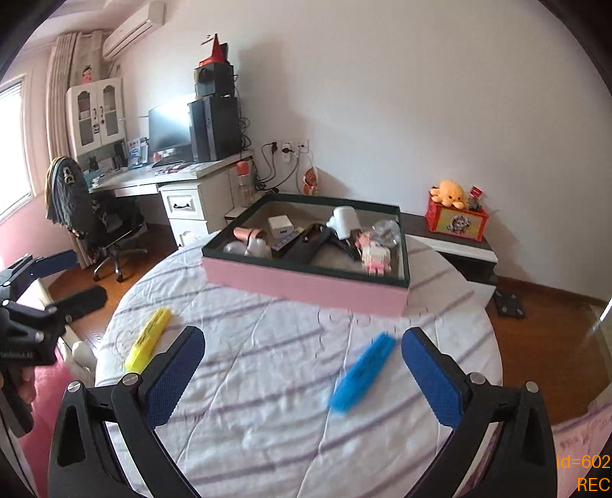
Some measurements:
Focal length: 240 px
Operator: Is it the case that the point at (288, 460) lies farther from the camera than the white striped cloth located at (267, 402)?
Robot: no
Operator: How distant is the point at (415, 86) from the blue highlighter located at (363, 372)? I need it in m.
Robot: approx. 1.350 m
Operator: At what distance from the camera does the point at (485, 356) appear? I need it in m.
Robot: approx. 0.201 m
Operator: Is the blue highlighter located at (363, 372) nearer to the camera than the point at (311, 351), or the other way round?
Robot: the blue highlighter located at (363, 372)
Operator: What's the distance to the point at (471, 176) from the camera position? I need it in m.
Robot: approx. 1.027 m
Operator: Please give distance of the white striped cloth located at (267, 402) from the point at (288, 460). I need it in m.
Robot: approx. 0.062 m
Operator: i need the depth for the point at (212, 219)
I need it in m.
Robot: approx. 1.161 m
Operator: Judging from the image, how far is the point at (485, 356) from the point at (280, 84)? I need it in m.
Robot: approx. 1.491 m
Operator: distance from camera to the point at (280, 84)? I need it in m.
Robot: approx. 1.089 m
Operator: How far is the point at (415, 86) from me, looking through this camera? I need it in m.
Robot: approx. 0.878 m
